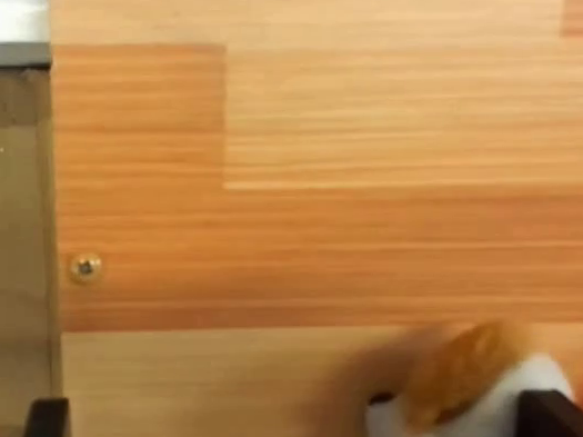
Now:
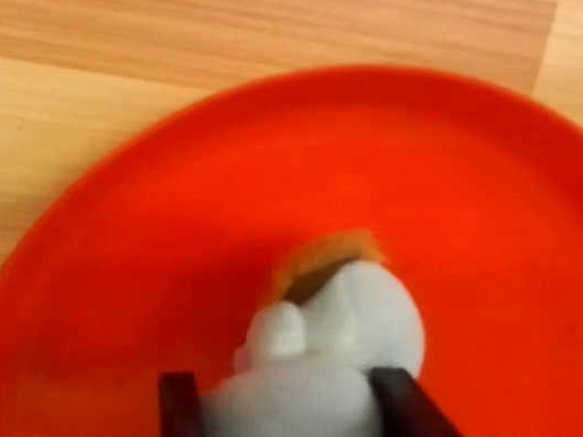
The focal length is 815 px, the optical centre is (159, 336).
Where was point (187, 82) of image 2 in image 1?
out of view
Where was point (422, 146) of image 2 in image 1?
out of view
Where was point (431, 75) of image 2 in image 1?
out of view
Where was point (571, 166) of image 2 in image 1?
out of view
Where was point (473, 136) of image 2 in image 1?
out of view
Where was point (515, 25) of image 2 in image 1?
out of view
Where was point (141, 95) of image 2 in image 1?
out of view
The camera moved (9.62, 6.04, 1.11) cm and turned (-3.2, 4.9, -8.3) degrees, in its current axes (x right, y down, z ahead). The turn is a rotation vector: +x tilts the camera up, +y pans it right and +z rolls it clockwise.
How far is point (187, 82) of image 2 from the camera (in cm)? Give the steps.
Match in image 1: out of view, so can't triangulate
Depth by eye ≈ 19.0 cm
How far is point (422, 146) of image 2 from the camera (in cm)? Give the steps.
Match in image 1: out of view, so can't triangulate
Depth by eye ≈ 19.4 cm
